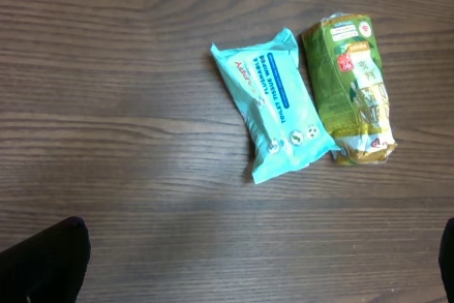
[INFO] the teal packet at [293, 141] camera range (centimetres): 28.6
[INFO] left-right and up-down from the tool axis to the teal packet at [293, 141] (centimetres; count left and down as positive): -3.0, 7.1
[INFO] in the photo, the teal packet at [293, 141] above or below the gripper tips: above
